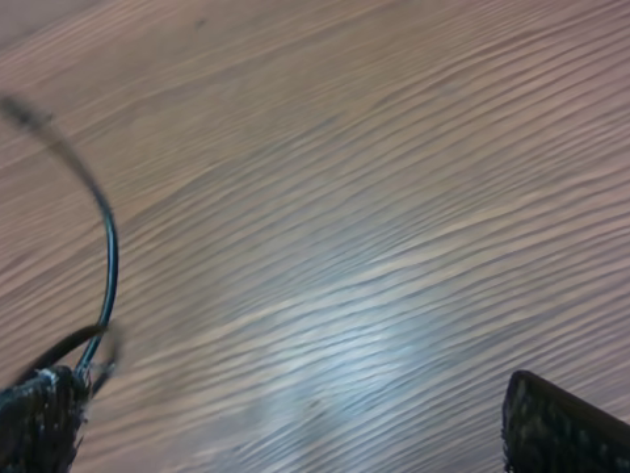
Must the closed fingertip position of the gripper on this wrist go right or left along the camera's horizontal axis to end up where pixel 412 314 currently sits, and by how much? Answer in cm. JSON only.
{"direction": "right", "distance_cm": 6.4}

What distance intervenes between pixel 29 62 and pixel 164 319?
31.8cm

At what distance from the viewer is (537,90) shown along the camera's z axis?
12.32 inches

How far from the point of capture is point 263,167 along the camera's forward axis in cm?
32.2

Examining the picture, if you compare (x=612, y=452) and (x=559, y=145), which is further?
(x=559, y=145)

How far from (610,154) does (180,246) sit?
0.302m

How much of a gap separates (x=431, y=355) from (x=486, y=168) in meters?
0.133

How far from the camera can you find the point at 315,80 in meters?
0.346

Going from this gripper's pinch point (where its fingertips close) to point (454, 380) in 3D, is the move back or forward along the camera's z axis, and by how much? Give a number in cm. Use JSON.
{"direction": "forward", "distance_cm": 15.5}

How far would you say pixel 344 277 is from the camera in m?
0.282

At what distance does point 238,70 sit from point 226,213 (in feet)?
0.447

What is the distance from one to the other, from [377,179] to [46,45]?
368 mm

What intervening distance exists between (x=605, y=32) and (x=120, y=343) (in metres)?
0.419

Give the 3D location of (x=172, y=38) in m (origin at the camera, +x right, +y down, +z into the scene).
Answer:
(-0.133, -0.185, 0.390)

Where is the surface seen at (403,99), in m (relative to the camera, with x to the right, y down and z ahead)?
(0.067, -0.105, 0.327)

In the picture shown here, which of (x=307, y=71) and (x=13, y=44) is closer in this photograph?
(x=307, y=71)

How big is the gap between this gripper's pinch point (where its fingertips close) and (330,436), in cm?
17.4

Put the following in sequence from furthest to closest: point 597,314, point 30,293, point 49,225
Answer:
point 49,225
point 30,293
point 597,314

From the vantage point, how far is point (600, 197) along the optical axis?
0.277m

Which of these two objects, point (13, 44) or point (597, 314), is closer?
point (597, 314)

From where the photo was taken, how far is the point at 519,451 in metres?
0.091

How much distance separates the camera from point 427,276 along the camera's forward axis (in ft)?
0.900

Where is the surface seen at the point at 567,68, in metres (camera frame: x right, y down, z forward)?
(0.185, -0.123, 0.316)

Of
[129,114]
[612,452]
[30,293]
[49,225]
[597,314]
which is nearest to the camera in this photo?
[612,452]

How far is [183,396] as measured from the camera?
10.55 inches

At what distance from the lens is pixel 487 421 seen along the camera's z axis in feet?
0.786

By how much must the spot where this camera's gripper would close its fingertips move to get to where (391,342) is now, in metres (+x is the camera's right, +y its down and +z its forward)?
(0.050, 0.030, 0.167)
